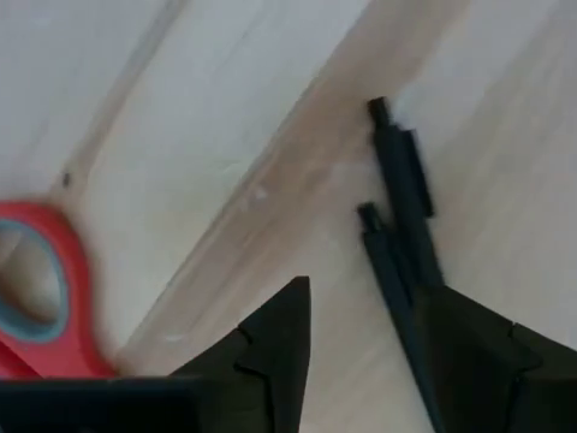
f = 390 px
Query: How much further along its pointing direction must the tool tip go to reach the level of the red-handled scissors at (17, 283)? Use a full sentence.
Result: The forward distance from the fingertips along the tool axis to the red-handled scissors at (17, 283) is 19 millimetres.
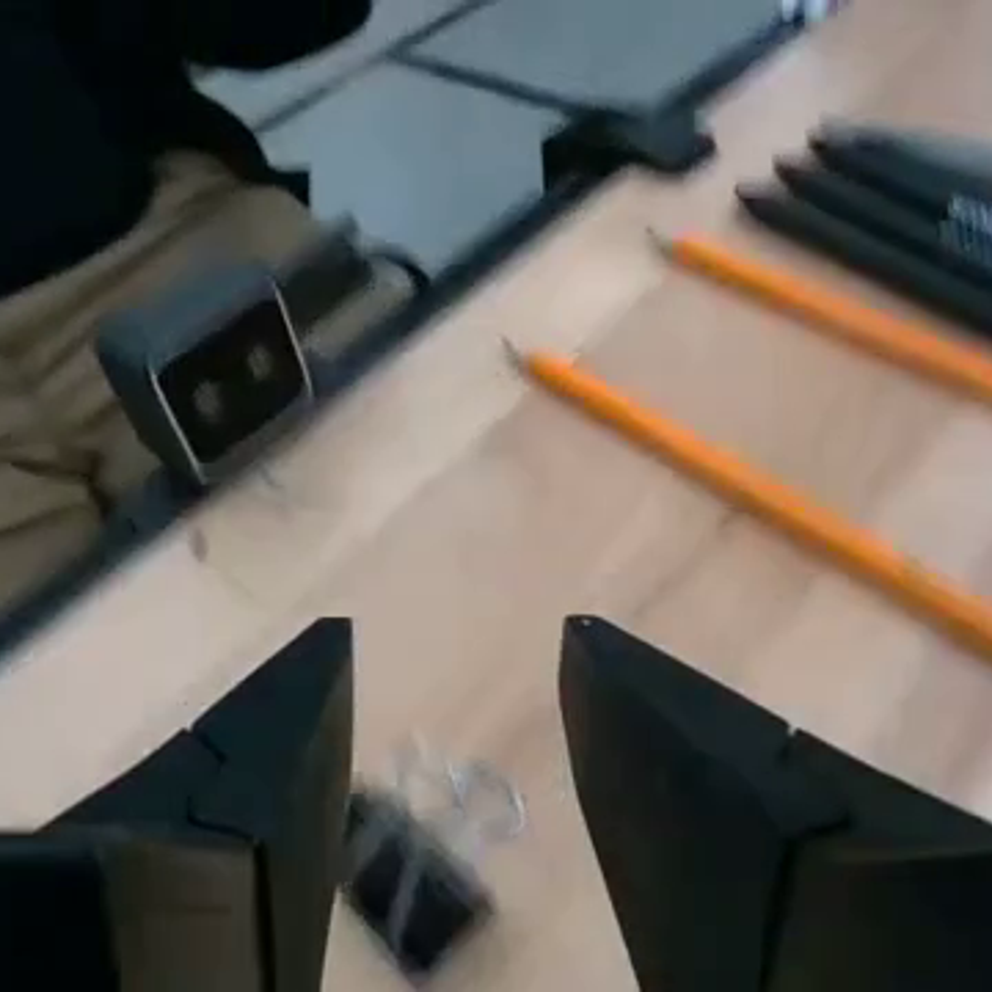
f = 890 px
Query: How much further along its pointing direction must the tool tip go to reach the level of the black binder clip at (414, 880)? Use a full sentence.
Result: The forward distance from the fingertips along the tool axis to the black binder clip at (414, 880) is 34 millimetres.
